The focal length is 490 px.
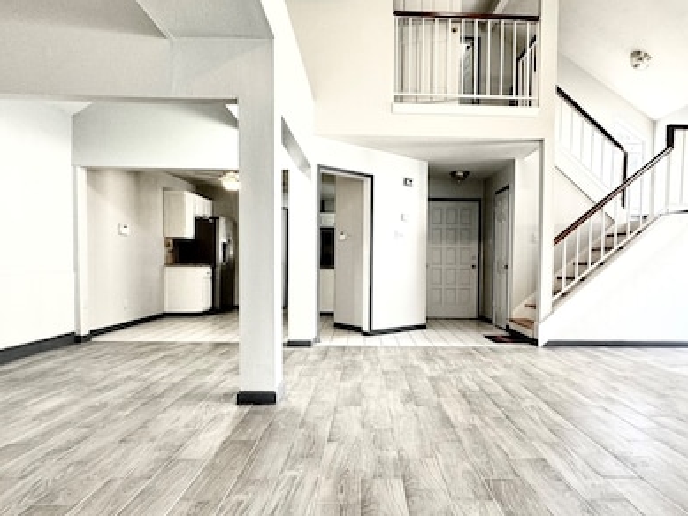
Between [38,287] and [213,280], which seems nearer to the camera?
[38,287]

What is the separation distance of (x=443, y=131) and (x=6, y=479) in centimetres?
497

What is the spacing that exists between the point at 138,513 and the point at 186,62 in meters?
2.81

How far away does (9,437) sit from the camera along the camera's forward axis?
287cm

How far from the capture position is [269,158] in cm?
342

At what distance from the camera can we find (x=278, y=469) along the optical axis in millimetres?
2361

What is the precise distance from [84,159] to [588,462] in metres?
6.01

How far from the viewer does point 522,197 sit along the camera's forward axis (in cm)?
701

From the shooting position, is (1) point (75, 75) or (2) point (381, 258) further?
(2) point (381, 258)

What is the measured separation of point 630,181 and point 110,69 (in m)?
5.42

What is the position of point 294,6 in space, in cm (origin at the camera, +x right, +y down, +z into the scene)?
(-53, -283, 567)

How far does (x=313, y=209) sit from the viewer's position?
574cm

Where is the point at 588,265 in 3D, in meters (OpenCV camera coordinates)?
(3.20, 0.12, 6.11)

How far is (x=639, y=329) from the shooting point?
5.64 meters

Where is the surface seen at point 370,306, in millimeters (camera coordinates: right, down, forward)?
(384, 676, 6551)

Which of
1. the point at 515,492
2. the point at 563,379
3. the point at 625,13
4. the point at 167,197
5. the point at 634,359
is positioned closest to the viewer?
the point at 515,492

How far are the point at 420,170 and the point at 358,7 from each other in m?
2.35

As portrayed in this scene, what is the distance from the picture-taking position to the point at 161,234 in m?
8.44

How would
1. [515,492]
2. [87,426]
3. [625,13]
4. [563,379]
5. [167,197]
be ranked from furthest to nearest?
[167,197] > [625,13] > [563,379] > [87,426] > [515,492]

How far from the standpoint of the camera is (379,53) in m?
5.69

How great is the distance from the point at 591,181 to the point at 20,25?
6809 millimetres

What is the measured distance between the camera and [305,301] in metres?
5.76

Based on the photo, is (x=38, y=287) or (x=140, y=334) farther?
(x=140, y=334)
